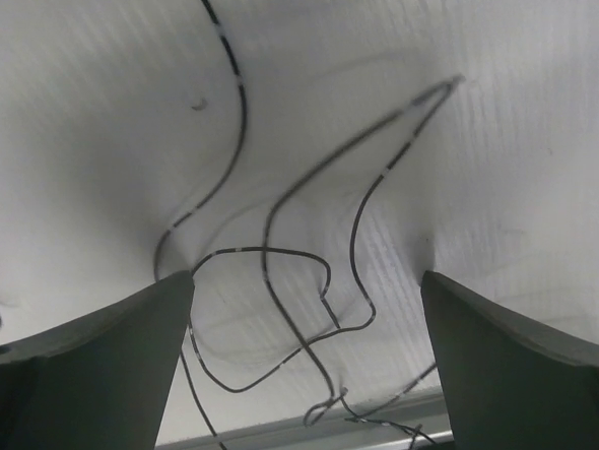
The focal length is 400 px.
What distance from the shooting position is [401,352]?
0.604ft

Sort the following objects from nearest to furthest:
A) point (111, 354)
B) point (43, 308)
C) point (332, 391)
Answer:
point (111, 354), point (43, 308), point (332, 391)

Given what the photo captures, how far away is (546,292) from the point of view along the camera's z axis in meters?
0.161

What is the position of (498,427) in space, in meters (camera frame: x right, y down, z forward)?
(0.045, 0.046, 0.086)

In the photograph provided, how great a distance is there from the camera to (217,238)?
148mm

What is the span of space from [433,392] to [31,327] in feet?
0.645

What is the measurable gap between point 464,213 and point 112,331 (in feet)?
0.388

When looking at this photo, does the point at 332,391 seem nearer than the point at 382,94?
No

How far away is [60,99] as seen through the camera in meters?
0.122

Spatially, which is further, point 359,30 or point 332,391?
point 332,391

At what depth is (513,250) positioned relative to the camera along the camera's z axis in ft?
0.495

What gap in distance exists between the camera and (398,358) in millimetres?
186

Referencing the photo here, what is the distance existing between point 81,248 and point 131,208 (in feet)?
0.098

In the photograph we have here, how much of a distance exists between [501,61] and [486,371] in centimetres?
8.5

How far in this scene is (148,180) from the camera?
0.136 meters

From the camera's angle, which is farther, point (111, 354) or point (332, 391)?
point (332, 391)

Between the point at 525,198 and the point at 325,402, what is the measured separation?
141mm

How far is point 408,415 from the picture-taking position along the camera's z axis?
0.210 meters

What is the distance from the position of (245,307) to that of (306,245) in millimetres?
42

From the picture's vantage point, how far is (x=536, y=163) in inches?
5.08

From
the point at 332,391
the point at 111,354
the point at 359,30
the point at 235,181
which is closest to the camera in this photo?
the point at 111,354

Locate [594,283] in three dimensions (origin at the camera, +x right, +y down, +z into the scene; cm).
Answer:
(12.2, 2.4, 15.7)

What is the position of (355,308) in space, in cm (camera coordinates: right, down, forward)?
(2.4, 3.5, 16.8)
